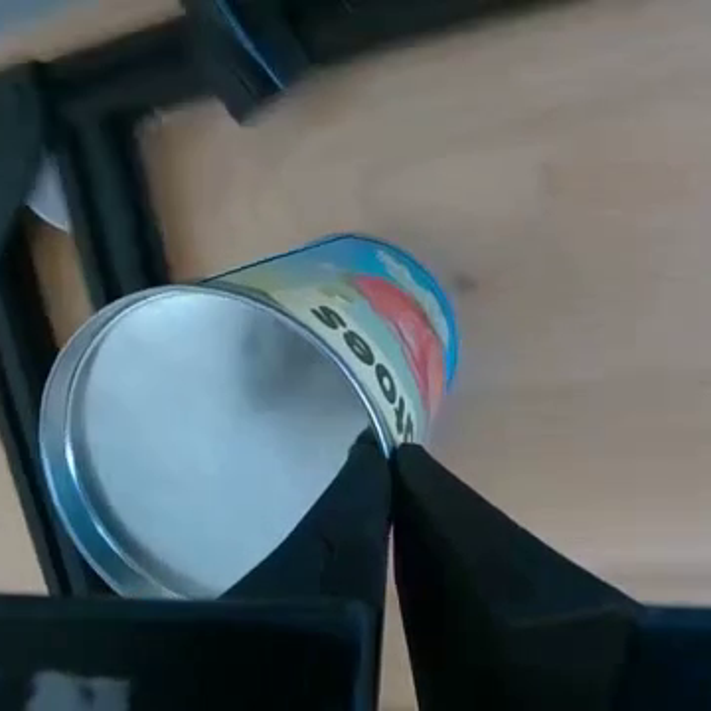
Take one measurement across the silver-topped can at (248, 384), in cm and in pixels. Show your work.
Actual size ~ 10.9 cm
Edge pixels: (66, 523), (414, 259)
Apparent size = sqrt((414 - 66)**2 + (523 - 259)**2) = 437 px
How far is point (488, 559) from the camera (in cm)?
6.6
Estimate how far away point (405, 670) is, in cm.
23.3
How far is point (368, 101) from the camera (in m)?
0.181
